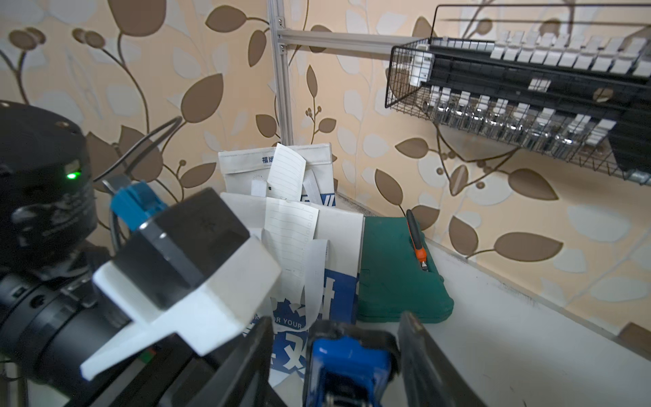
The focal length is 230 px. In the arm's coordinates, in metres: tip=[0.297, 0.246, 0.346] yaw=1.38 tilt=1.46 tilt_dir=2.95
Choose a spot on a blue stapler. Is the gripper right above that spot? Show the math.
Blue stapler: at (347, 366)
Where the gripper would land: (332, 343)
Error right in the picture ≈ 0.007 m
Error up in the picture ≈ -0.006 m
Picture right, in the arm's axes = (cos(yaw), sin(yaw)) = (cos(1.38), sin(1.38)) = (0.190, 0.982)
Picture up, in the arm's axes = (-sin(yaw), cos(yaw)) = (-0.982, 0.190)
Move = error right × picture right + error up × picture up = 0.007 × (0.190, 0.982) + (-0.006) × (-0.982, 0.190) = (0.007, 0.006) m
New position = tip + move = (0.297, 0.246) + (0.007, 0.006) = (0.304, 0.252) m
Distance to move = √(0.007² + 0.006²) = 0.009 m
Lined up (within 0.02 m)? 0.009 < 0.02, so yes
